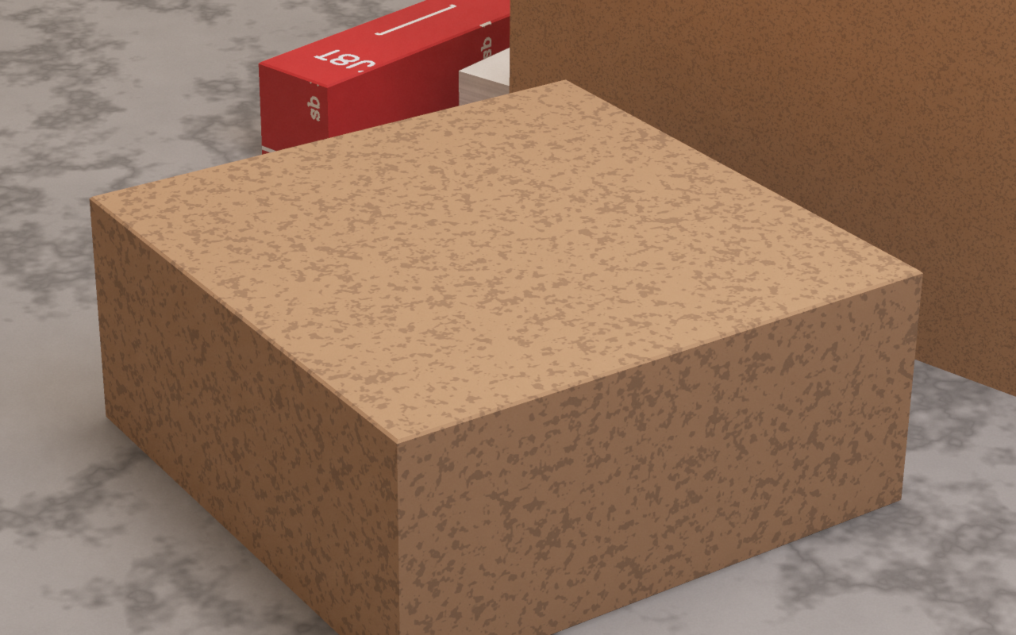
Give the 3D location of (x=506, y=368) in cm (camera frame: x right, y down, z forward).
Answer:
(0.0, 1.5, 70.0)

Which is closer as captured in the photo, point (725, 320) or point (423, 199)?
point (725, 320)

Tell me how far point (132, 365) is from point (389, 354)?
135mm

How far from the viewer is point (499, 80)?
3.316ft

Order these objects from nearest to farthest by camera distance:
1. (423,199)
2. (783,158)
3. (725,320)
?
(725,320) < (423,199) < (783,158)

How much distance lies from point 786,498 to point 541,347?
0.342 feet

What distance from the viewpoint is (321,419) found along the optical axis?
69.9cm

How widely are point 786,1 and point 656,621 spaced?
9.74 inches

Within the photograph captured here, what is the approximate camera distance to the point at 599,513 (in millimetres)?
718

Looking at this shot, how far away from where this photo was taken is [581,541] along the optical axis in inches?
28.29

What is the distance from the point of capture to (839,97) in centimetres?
86.6

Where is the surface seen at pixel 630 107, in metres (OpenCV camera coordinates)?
(0.047, -0.080, 0.933)

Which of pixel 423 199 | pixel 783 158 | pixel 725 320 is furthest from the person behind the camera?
pixel 783 158

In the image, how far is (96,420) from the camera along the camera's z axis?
33.05 inches

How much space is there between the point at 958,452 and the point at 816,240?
0.100 m

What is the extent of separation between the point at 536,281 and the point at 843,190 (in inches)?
6.85

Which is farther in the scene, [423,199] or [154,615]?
[423,199]

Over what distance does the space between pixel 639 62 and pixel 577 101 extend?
0.053m

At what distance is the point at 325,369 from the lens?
69.8 cm

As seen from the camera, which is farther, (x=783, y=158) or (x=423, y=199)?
(x=783, y=158)

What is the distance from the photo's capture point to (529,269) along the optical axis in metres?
0.757

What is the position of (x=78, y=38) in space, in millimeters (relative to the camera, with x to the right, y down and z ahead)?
(-203, -132, 1163)

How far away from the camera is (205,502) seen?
78.5 centimetres
